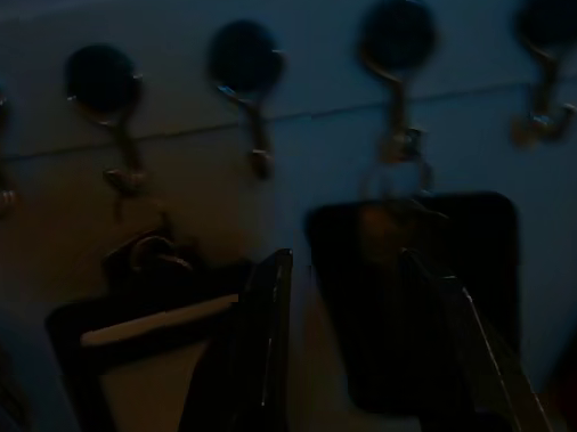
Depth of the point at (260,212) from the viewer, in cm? The point at (260,212) sits about 15.5cm away.
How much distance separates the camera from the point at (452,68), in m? About 0.127m.
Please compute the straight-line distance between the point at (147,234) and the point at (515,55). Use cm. Roughly 12.6cm in a straight line.
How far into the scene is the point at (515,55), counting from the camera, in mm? 124mm from the camera.
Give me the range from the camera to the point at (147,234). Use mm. It's about 157mm away.
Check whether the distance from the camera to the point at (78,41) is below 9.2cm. No.
